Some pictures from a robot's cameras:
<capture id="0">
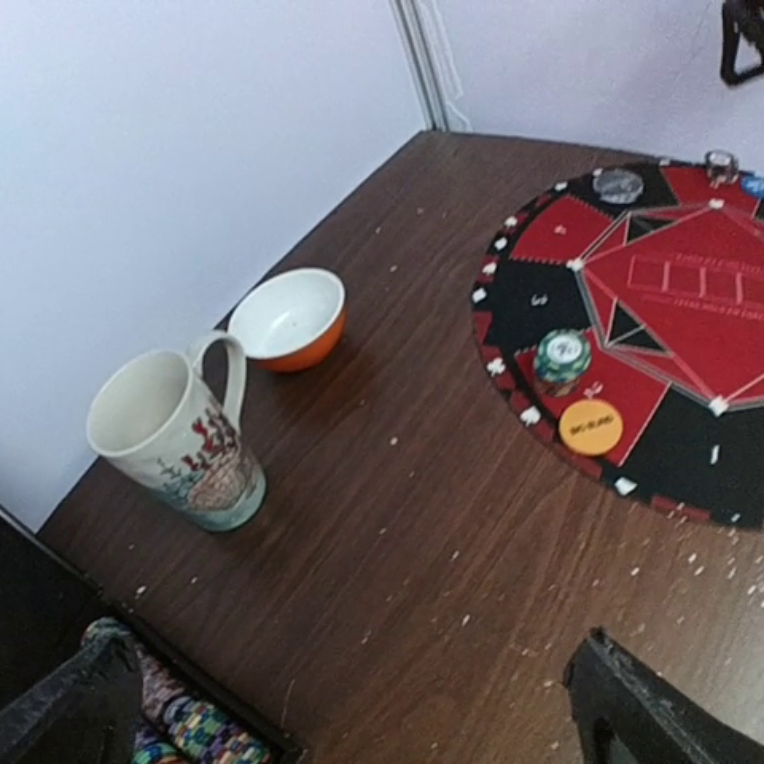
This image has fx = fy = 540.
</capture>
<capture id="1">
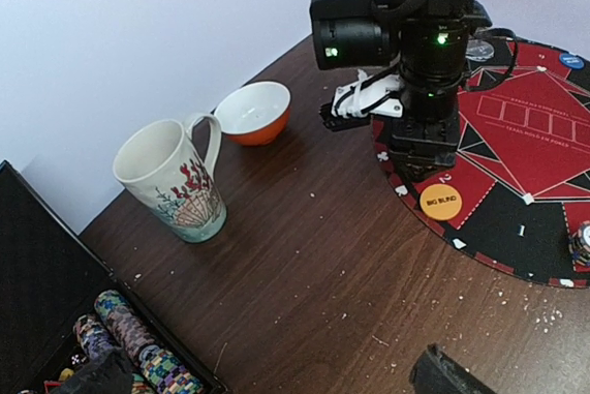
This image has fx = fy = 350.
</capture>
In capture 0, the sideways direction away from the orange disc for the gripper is left.
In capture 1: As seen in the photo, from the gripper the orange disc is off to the right.
